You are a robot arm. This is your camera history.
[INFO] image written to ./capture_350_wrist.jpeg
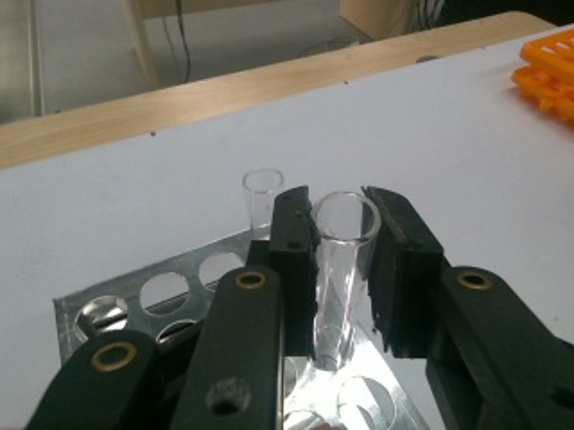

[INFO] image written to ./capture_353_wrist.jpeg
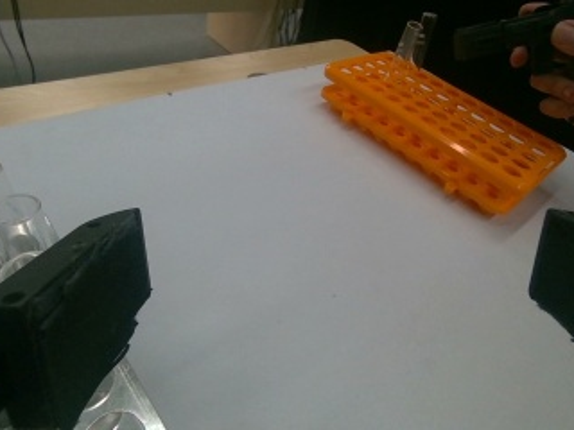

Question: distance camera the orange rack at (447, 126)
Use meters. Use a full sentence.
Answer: The estimated depth of the orange rack at (447, 126) from the camera is 0.374 m.

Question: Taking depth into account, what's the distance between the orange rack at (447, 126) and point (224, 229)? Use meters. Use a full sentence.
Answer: As the crow flies, the orange rack at (447, 126) to point (224, 229) is 0.239 m.

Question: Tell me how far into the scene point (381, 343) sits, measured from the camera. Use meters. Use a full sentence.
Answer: Looking through the camera, point (381, 343) is about 0.246 m away.

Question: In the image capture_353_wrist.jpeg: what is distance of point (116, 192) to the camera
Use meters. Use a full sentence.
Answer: The depth of point (116, 192) is 0.300 m.

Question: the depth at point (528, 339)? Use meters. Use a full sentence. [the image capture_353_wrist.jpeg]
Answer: From the lens, point (528, 339) is about 0.268 m away.

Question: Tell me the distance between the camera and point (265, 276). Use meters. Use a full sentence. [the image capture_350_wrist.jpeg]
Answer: The image puts point (265, 276) at a depth of 0.076 m.

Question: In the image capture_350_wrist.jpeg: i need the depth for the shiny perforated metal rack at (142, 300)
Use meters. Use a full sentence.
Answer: Measured from the camera, the shiny perforated metal rack at (142, 300) is 0.149 m away.

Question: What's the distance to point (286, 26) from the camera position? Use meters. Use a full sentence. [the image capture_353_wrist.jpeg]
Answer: Seen from the camera, point (286, 26) lies at a depth of 1.731 m.

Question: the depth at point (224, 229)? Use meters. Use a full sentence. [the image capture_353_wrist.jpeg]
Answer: Measured from the camera, point (224, 229) is 0.293 m away.

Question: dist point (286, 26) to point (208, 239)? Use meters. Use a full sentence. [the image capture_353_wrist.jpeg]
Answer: A straight line from point (286, 26) to point (208, 239) would be 1.686 m long.

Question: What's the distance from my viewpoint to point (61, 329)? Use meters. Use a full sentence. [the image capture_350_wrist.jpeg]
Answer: Relative to the camera, point (61, 329) sits at a depth of 0.144 m.

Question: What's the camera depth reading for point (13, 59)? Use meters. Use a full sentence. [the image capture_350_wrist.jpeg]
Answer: The estimated depth of point (13, 59) from the camera is 1.845 m.

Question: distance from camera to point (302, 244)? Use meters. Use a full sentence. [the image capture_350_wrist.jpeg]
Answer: Point (302, 244) has a depth from the camera of 0.084 m.

